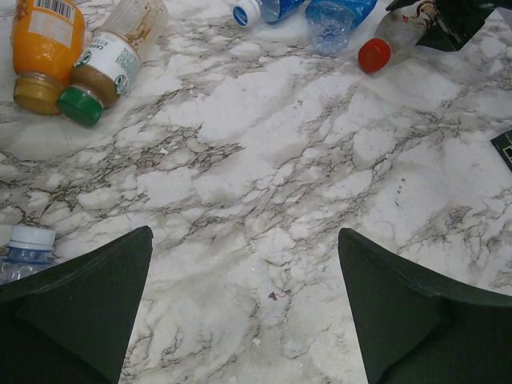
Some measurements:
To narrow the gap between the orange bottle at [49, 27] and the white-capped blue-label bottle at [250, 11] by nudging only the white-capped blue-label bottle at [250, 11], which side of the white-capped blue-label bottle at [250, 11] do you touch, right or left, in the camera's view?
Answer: right
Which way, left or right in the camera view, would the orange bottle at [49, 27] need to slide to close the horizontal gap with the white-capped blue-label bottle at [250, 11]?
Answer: right
